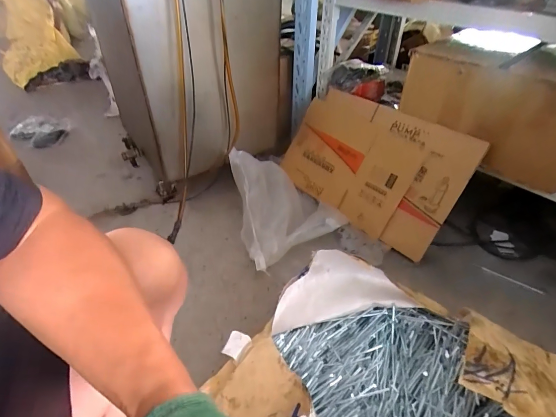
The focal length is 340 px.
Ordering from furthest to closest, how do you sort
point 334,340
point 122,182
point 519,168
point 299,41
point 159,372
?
1. point 122,182
2. point 299,41
3. point 519,168
4. point 334,340
5. point 159,372

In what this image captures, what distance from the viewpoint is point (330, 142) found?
1168 mm

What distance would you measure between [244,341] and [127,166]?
3.458ft

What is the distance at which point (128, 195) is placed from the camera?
4.827 feet

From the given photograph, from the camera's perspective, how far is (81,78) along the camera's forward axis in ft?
6.910

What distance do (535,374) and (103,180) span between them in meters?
1.675

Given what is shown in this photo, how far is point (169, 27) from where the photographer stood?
0.893 meters

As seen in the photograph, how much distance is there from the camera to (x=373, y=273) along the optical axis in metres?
0.712

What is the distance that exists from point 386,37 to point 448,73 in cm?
82.1

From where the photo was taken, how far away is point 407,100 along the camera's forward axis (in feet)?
3.256

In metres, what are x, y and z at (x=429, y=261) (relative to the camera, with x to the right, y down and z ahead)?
(0.461, 0.160, 1.019)

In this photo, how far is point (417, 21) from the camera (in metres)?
1.445

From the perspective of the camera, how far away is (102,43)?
133.1cm

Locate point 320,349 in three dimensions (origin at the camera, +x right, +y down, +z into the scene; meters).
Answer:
(0.086, 0.285, 0.676)

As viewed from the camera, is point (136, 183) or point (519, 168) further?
point (136, 183)

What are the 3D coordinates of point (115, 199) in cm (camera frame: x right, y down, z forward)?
(-75.3, -4.1, 155.1)

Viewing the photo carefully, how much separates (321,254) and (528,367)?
1.303 ft

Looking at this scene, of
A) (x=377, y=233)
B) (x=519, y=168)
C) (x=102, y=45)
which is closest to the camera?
(x=519, y=168)

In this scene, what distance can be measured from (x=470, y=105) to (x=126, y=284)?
0.924 metres

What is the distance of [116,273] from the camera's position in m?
0.295

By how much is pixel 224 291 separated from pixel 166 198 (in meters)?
0.487

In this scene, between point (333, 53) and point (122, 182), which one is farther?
point (122, 182)

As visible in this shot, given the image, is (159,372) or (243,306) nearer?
(159,372)
